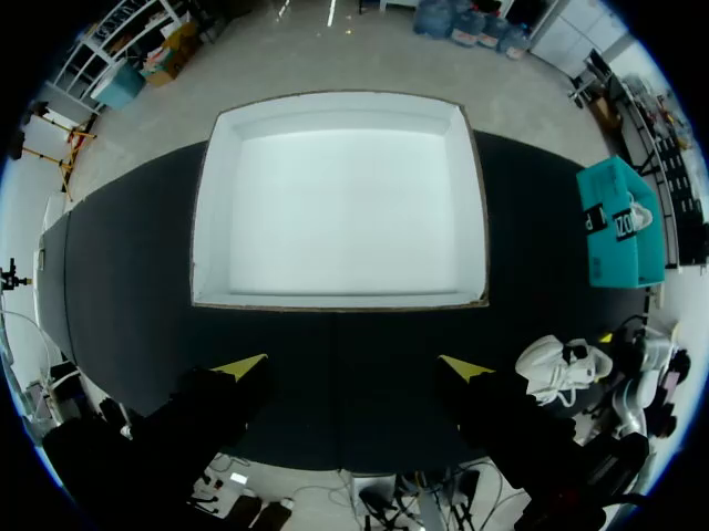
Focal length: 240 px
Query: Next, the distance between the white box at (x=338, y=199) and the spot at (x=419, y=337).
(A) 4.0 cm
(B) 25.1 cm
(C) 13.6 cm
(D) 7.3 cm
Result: (B)
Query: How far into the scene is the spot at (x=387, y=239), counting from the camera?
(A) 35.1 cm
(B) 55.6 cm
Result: (A)
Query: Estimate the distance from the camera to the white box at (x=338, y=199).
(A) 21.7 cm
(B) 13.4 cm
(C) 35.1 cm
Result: (C)
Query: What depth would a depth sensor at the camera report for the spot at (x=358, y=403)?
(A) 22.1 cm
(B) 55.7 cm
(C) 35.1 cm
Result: (C)
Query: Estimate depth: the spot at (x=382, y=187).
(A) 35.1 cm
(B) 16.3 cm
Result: (A)
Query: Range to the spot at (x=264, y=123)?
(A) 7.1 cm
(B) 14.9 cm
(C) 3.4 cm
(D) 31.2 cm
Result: (D)
